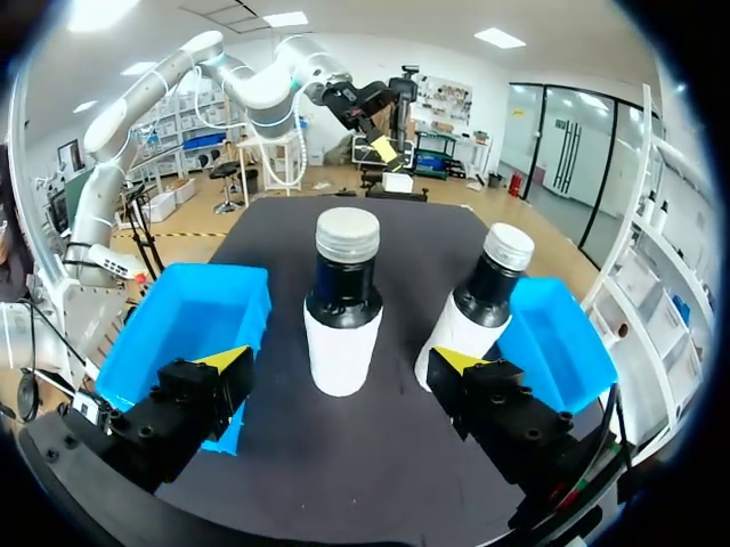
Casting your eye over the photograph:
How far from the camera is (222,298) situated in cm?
32.1

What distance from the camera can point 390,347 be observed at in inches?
11.87

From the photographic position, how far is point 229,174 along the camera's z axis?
7.014 ft

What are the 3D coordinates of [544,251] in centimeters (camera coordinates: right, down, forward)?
(220.4, -17.7, 211.1)

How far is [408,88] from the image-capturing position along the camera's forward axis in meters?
1.911

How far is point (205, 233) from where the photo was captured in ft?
6.284

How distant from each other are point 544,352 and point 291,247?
19.71 inches

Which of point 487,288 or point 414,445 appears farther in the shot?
point 414,445

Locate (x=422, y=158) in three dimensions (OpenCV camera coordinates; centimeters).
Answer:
(116.8, -178.6, 359.7)

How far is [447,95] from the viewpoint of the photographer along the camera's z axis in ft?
11.088

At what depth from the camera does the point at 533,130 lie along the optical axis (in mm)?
2910

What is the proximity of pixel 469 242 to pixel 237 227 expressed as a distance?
0.555m

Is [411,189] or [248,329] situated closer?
[248,329]

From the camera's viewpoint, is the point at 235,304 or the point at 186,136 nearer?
the point at 235,304

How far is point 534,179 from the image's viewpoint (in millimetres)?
3193

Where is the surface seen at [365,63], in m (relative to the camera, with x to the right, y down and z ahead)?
(0.237, -3.539, 3.074)

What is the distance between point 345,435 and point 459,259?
0.403 meters

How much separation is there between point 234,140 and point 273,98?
3938mm

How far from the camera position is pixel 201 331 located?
28.2cm

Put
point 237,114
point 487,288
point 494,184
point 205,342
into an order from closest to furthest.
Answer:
point 487,288 → point 205,342 → point 237,114 → point 494,184

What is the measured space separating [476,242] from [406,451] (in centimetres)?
49.7

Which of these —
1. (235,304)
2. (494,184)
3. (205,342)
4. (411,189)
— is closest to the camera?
(205,342)

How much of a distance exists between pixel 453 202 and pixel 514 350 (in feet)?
9.768
